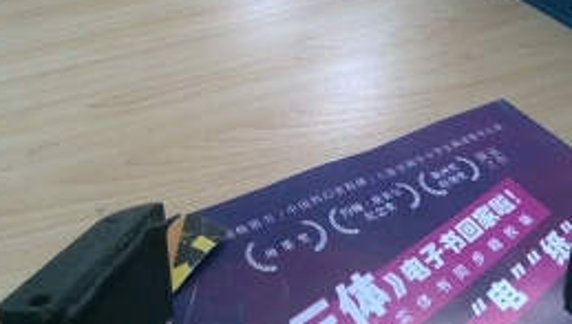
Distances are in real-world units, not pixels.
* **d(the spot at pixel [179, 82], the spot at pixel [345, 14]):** 0.137 m
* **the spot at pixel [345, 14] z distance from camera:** 0.353 m
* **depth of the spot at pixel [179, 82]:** 0.289 m
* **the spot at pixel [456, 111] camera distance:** 0.269 m
